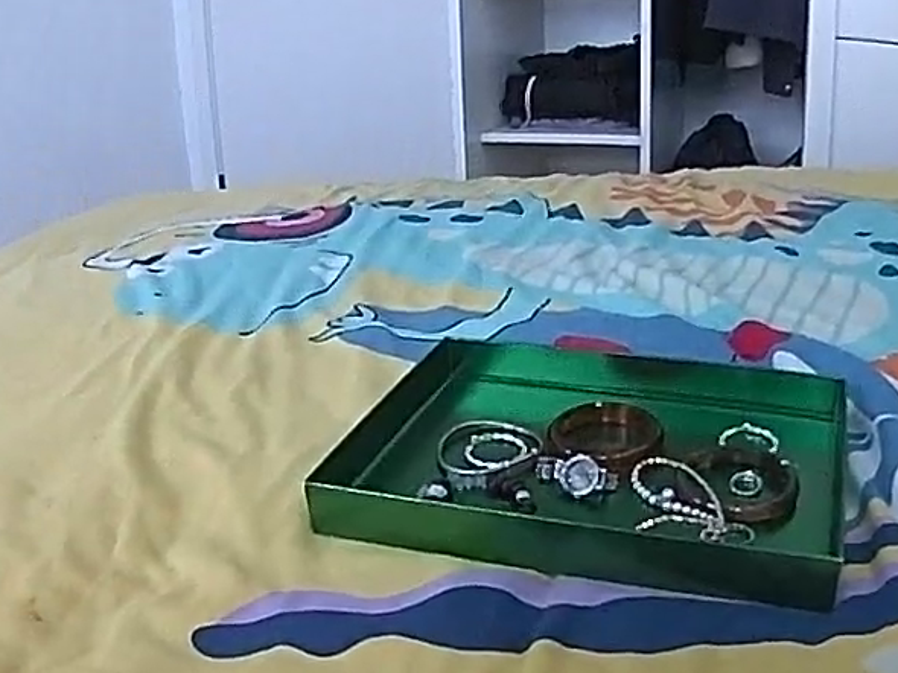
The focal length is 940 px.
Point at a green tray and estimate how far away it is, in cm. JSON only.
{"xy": [541, 536], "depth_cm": 49.3}
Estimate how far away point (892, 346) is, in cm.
73.9
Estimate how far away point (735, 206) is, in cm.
117.5
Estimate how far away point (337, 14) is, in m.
2.331
